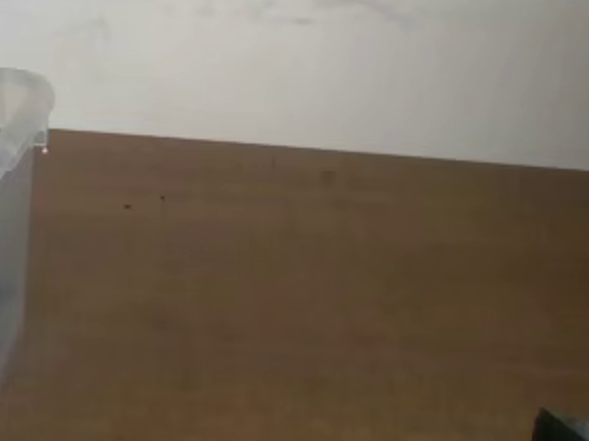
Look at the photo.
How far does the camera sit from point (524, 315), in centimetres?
46.1 centimetres.

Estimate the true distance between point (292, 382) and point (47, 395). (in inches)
5.0 inches.

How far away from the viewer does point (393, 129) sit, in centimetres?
64.2 centimetres.

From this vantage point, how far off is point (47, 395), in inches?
12.8 inches.

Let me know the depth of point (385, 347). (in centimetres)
41.0 centimetres.

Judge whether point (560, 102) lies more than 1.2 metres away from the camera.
Nope.

